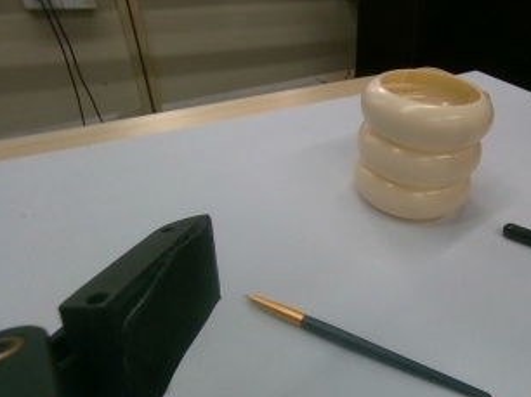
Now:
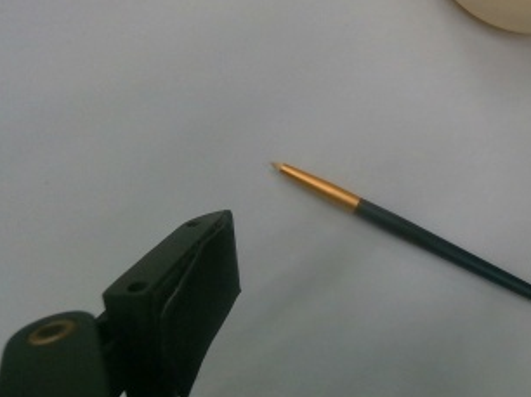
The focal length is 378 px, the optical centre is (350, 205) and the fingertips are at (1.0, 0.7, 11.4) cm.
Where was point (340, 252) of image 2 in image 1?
[295, 356]
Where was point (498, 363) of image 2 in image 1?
out of view
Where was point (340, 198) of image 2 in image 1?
[289, 314]
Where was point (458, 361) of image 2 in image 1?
out of view
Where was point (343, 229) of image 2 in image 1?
[295, 338]
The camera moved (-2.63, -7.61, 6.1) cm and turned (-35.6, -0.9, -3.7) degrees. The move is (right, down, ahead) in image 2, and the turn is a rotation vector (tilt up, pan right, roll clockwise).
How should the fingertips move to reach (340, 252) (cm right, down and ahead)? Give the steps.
In image 1: (295, 356)
Lens distortion: small
With the camera's turn undone = (295, 356) rotated by (35.6, 0.9, 3.7) degrees = (302, 109)
Parallax in y = 109 − 252 = -143 px
Pixels from centre = 109 − 205 = -96 px
Depth = (focal length × move down − pixels from centre × move ahead) / parallax = (378 × (-7.61) − (-96) × 6.1) / (-143) = (-2876.58 − (-585.6)) / (-143) = -2290.98 / (-143) = 16.0 cm
Right of the camera = (x − centre x) × depth / focal length = (340 − 350) × 16.0 / 378 = -0.4 cm
Down from the camera = (y − centre y) × depth / focal length = (252 − 205) × 16.0 / 378 = 2.0 cm
Offset = (right, down, depth) − fingertips = (-0.4, 2.0, 16.0) − (1.0, 0.7, 11.4) = (-1.4, 1.3, 4.6) cm
Between the fingers? no
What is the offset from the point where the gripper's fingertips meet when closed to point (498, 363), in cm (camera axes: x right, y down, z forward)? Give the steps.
In image 1: out of view, so can't triangulate
Depth by eye ≈ 15.1 cm
Right of the camera = (x − centre x) × depth / focal length = (498 − 350) × 15.1 / 378 = 5.9 cm
Down from the camera = (y − centre y) × depth / focal length = (363 − 205) × 15.1 / 378 = 6.3 cm
Offset = (right, down, depth) − fingertips = (5.9, 6.3, 15.1) − (1.0, 0.7, 11.4) = (4.9, 5.6, 3.7) cm
Between the fingers? no
